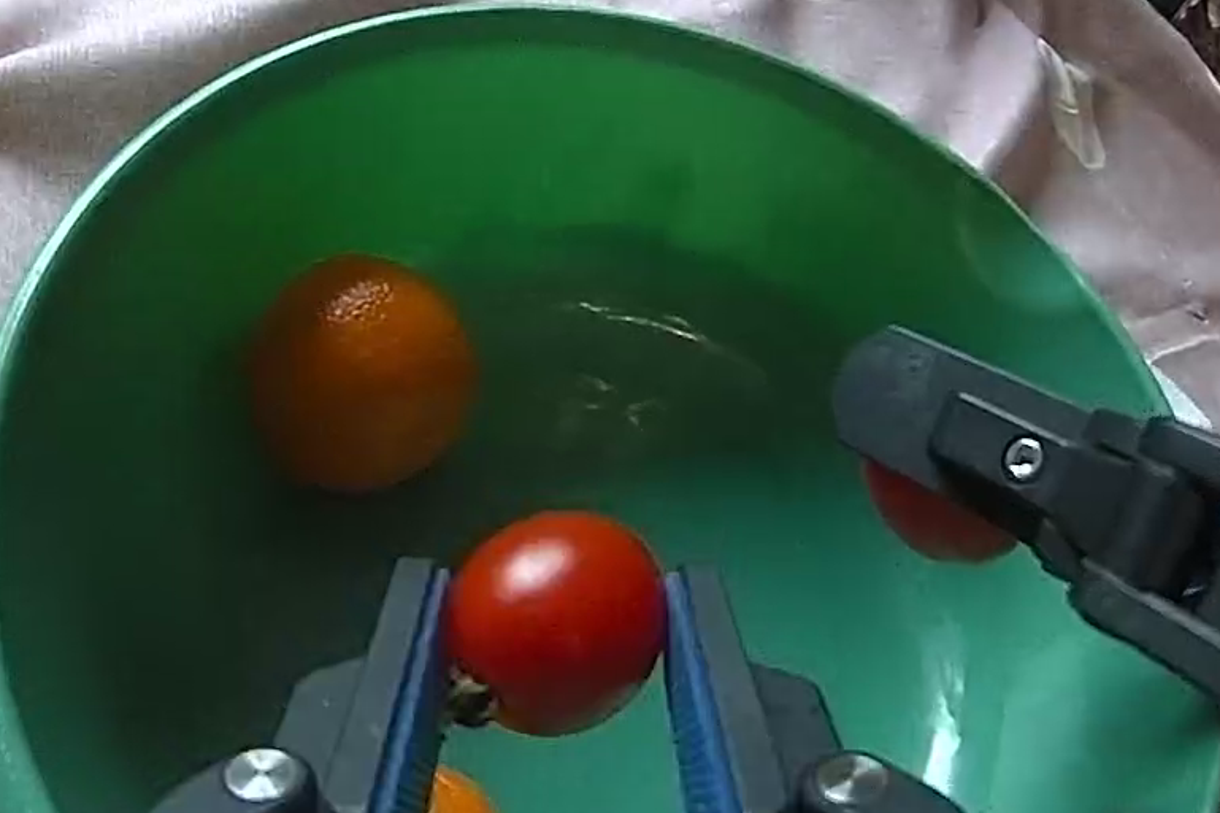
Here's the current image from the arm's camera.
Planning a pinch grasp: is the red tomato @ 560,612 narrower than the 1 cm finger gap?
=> No.
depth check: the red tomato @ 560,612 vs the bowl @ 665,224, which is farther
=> The bowl.
